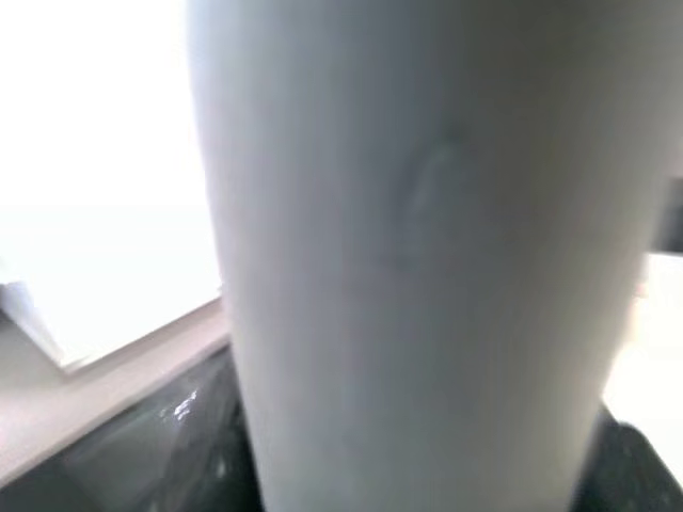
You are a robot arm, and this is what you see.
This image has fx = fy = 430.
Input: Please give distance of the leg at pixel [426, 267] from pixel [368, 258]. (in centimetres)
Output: 0.7 cm
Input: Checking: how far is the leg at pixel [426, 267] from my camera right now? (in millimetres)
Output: 52 mm
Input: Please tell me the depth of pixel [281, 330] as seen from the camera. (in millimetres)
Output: 64 mm
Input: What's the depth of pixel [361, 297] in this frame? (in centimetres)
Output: 5.7 cm
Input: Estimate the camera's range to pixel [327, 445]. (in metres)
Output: 0.068 m
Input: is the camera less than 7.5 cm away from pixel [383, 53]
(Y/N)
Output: Y
